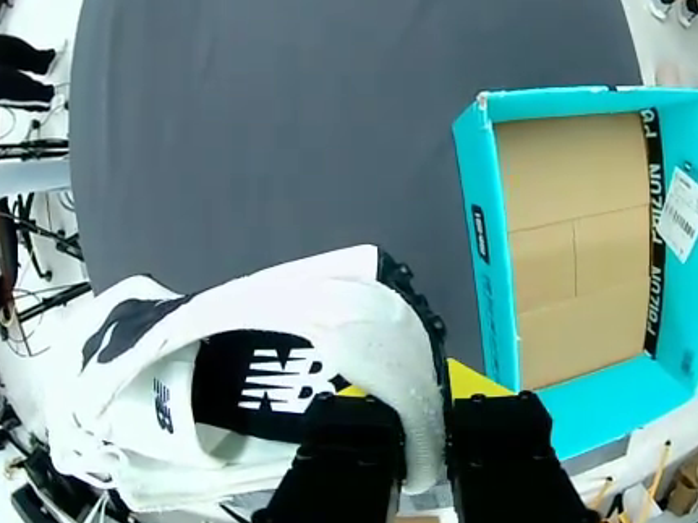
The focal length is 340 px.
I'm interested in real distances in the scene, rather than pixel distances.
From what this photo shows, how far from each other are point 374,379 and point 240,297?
2.04 inches

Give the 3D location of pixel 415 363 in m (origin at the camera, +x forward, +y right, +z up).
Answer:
(0.093, 0.018, -0.029)

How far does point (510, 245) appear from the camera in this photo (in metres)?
0.388

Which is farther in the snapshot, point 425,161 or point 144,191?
point 144,191

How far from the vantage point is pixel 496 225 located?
0.258 m

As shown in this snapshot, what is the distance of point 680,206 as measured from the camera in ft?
0.873

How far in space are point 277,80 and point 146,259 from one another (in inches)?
13.39

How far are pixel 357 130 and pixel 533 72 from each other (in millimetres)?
237

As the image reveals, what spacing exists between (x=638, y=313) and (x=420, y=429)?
20.10 inches

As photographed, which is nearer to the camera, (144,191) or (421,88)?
(421,88)

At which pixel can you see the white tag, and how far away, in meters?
[682, 211], 0.265 meters

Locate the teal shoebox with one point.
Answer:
(478, 235)

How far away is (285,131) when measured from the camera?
0.402 meters

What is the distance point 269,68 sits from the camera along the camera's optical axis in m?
0.384

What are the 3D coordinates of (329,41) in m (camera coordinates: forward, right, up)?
(0.364, -0.039, 0.272)

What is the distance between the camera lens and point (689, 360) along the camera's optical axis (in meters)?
0.270

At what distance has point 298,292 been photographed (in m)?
0.104

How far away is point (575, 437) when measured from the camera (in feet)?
1.043

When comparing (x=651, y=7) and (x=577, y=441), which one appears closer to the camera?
(x=577, y=441)
